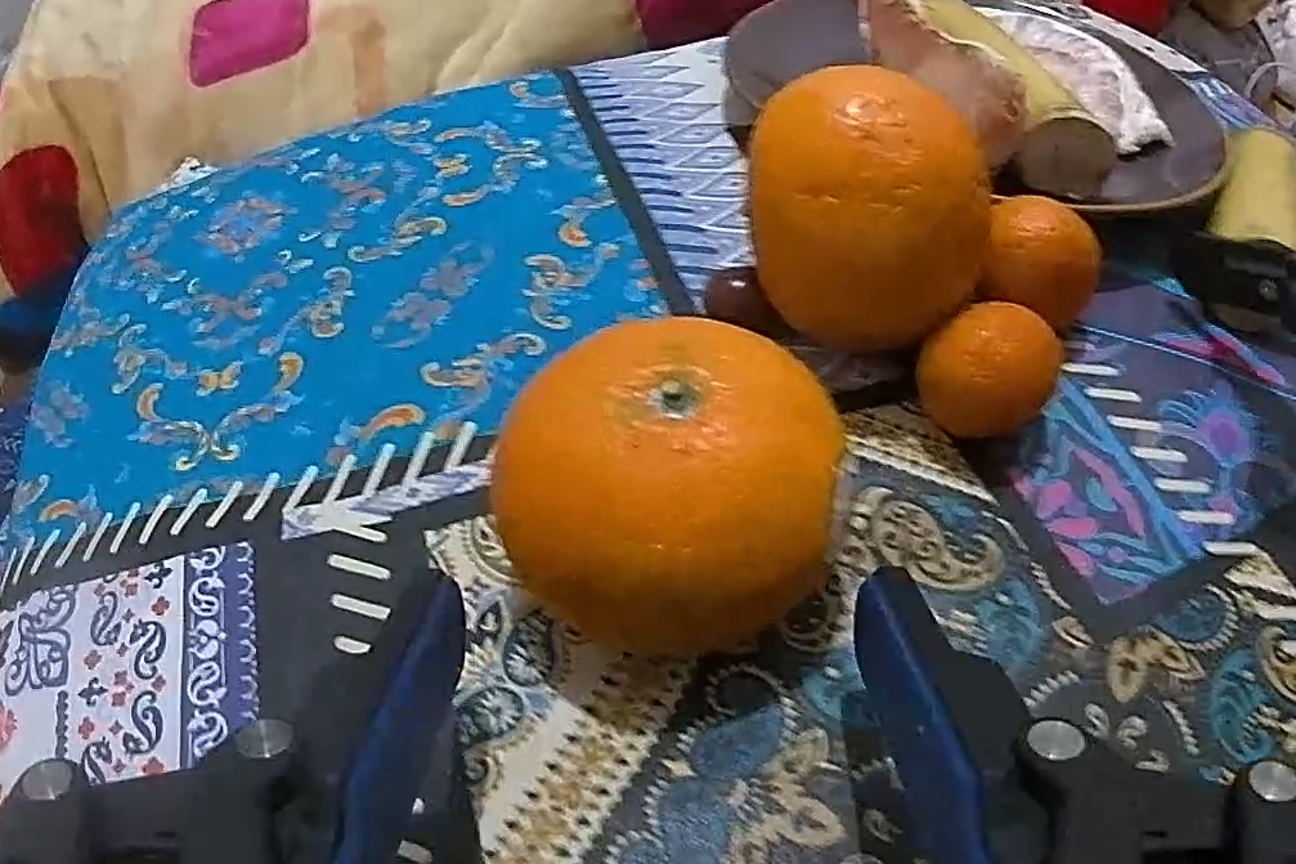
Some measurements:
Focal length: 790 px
To bring the big orange at column 668, row 480 to the larger orange at column 864, row 204, should the robot move it toward the left or the right side of the image?
A. left B. right
Answer: B.
The patterned cloth at column 327, row 274 doesn't move. Which way, right or left, does the larger orange at column 864, row 204 need to travel in the image to reach it?
A. right B. left
Answer: B.
Which way does the big orange at column 668, row 480 have to go in the picture to reach the larger orange at column 864, row 204? Up or down?
A. down B. up
Answer: B.
